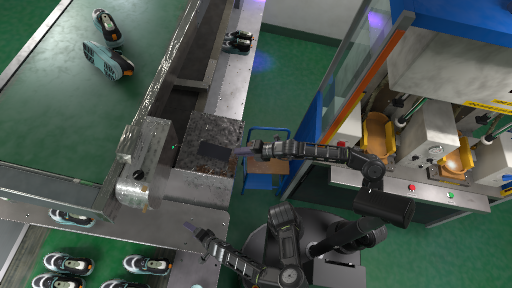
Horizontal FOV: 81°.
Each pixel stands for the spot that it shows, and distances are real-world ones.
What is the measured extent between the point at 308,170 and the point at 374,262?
1.038 meters

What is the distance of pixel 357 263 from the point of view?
1.420 metres

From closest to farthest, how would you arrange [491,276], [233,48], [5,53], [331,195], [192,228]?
[192,228], [233,48], [331,195], [491,276], [5,53]

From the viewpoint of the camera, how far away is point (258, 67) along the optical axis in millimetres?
3205

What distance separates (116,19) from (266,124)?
1716 millimetres

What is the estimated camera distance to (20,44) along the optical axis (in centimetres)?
292.1

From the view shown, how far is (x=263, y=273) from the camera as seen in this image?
1079mm

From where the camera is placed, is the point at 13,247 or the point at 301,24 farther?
the point at 301,24

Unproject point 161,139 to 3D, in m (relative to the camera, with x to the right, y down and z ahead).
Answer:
(-0.349, -0.017, 1.117)

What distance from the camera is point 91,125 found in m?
1.113

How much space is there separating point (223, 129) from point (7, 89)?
2.805 feet

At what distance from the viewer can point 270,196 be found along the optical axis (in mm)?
2544

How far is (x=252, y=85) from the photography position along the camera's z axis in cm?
307.9

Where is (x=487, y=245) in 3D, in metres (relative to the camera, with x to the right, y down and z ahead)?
(1.999, 0.876, 2.608)

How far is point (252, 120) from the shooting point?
2.879 metres

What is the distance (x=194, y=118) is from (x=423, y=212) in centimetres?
192.3

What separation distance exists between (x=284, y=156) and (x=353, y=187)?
0.781 m

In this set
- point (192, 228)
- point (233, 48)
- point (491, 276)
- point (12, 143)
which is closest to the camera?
point (12, 143)

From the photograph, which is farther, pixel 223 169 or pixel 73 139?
pixel 223 169

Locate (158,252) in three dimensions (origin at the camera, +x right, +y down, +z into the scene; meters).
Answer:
(-0.484, 0.539, 1.499)

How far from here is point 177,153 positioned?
4.556 ft

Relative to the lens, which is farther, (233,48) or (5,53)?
(5,53)

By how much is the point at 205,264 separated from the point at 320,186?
103.3 cm
